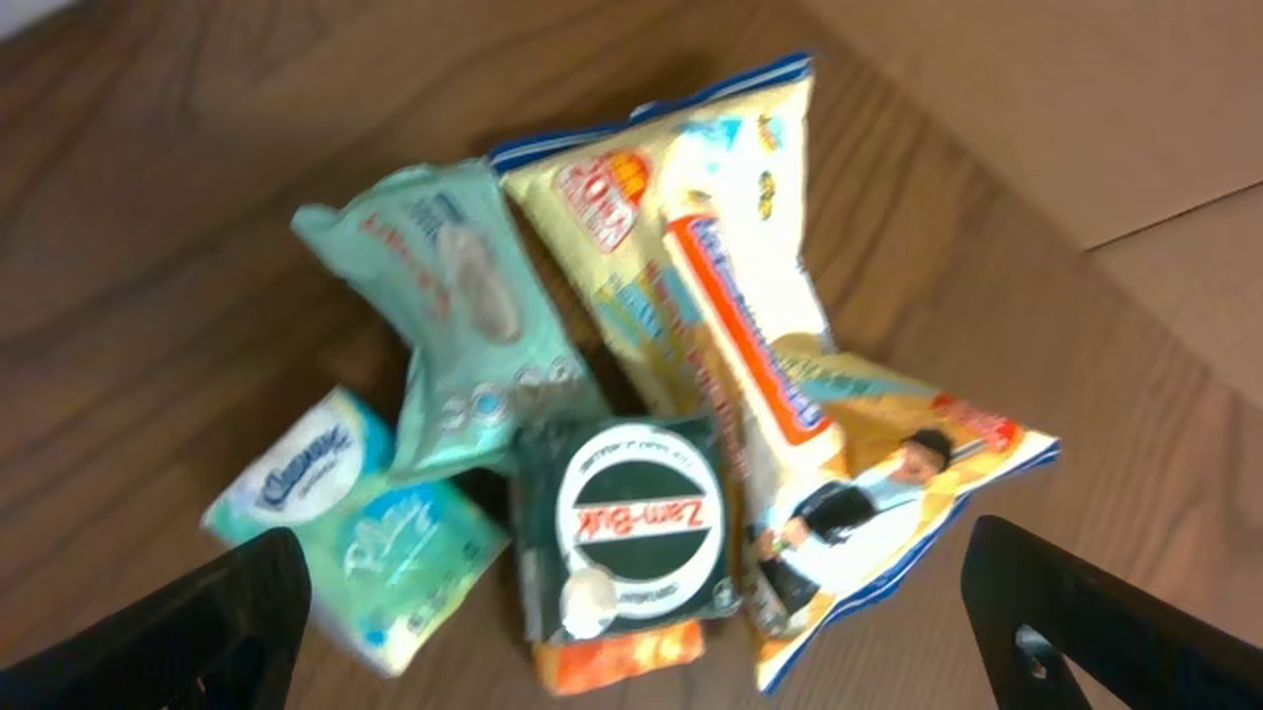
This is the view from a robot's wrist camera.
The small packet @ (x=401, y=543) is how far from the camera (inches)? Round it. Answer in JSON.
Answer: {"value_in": 8}
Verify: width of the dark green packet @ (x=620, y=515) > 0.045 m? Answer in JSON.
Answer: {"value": true}
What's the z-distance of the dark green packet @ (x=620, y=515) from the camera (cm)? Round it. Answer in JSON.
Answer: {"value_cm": 19}
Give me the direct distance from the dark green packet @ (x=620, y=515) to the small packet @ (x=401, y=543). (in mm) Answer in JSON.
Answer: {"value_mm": 67}
